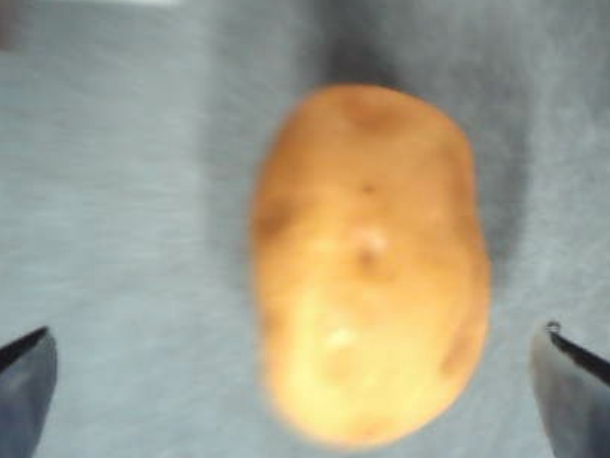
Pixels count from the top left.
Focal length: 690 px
* **Euclidean pixel [224, 16]–the orange-brown potato at [369, 263] (metres):** 0.11
* **the orange-brown potato at [369, 263] distance to camera (metres):** 0.15
* **3D dist pixel [490, 393] to pixel [25, 455] (metres):** 0.15
* **pixel [522, 191] distance from pixel [603, 405] (metres):** 0.11
